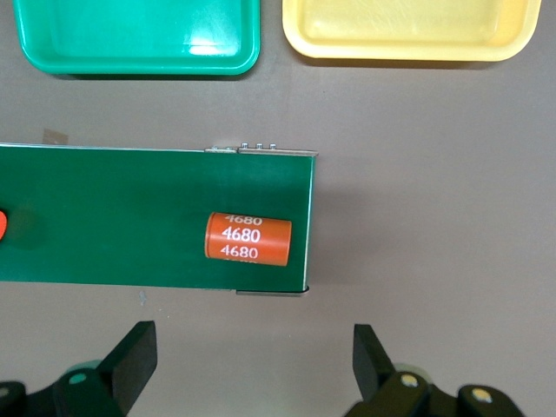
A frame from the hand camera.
Is the yellow tray seen at x=377, y=29 left or right of the gripper, and by how much? Roughly is fine. Say it as you would aloud. Right: twelve centimetres
My fingers vs the shallow green plastic tray seen at x=68, y=36: how far apart, left to right? Roughly is fine. Say it as you would aloud. Left: twenty-two centimetres
